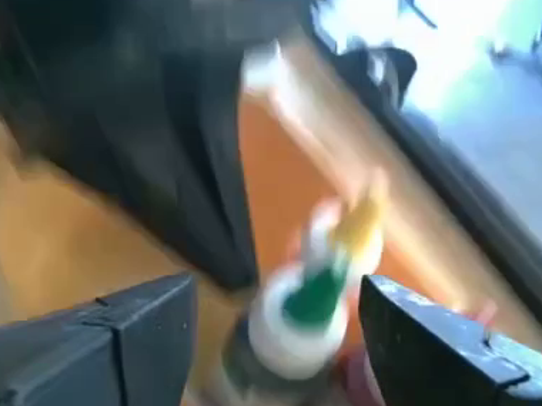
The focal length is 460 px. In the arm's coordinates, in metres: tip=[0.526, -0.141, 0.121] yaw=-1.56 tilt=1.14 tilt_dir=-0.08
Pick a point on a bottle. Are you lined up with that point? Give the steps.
Bottle: pixel (284, 341)
Spot straight below the gripper: (245, 377)
Error right in the image ≈ 0.008 m
Error up in the image ≈ 0.005 m
Image right, in the arm's axes = (cos(yaw), sin(yaw)) = (cos(-1.56), sin(-1.56)) = (0.011, -1.000)
Image up, in the arm's axes = (-sin(yaw), cos(yaw)) = (1.000, 0.011)
Move = error right · image right + error up · image up = 0.008 · (0.011, -1.000) + 0.005 · (1.000, 0.011) = (0.005, -0.008) m
Goal = tip + move = (0.526, -0.141) + (0.005, -0.008) = (0.531, -0.149) m
Distance to move = √(0.005² + (-0.008)²) = 0.009 m
Lined up (within 0.02 m)? 0.009 < 0.02, so yes
